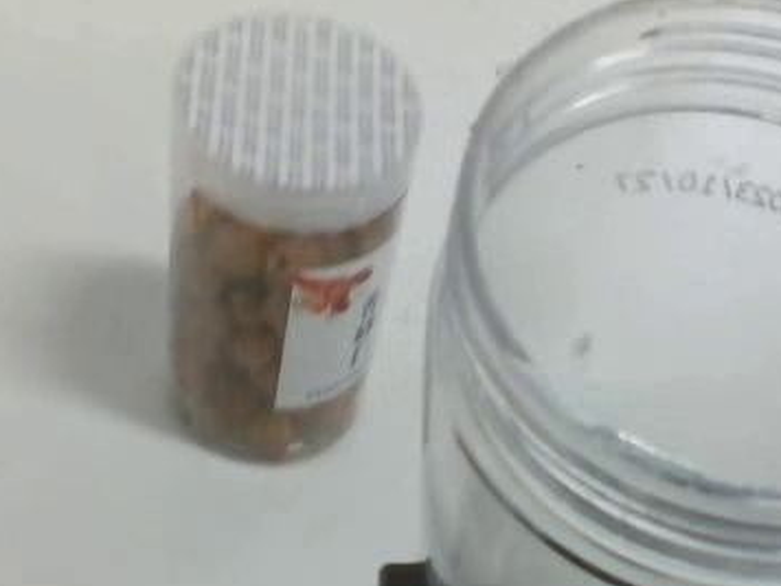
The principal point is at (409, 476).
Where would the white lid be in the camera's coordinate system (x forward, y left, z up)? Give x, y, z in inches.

(13.2, 1.1, 3.6)

